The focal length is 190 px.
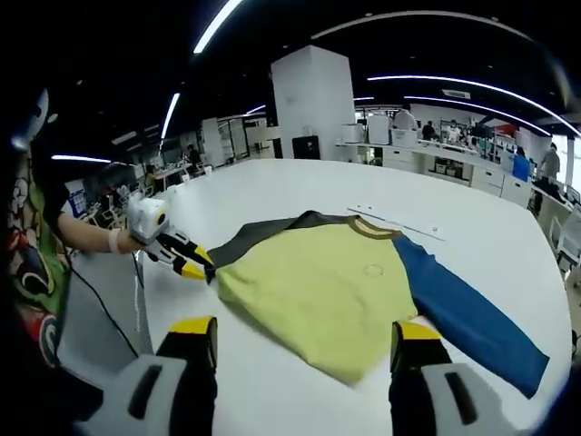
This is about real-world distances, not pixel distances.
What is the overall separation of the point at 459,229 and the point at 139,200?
714mm

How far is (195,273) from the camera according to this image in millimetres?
297

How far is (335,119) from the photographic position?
265.3 cm

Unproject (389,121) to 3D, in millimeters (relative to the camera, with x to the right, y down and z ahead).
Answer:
(1119, -1399, 1944)

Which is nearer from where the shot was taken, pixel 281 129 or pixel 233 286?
pixel 233 286

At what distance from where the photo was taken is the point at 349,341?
0.671 ft

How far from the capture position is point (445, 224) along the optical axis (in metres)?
0.41

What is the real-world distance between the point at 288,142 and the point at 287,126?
0.929ft

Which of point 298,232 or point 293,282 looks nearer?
point 293,282

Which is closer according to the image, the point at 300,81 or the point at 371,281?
the point at 371,281

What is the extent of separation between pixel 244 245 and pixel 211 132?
20.406ft

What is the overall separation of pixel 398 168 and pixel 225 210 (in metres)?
2.10

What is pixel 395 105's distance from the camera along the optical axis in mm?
4605

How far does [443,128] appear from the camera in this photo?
4044 millimetres

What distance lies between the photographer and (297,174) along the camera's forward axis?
3.262 feet

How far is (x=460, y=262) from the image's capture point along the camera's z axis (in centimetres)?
28.4

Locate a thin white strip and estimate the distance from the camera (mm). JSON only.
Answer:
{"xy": [399, 224], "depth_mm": 439}

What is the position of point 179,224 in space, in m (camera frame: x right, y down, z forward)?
(-0.454, -0.027, 0.610)

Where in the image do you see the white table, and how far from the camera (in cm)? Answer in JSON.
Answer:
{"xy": [272, 186], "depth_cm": 83.4}

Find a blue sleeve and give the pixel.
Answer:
(467, 313)
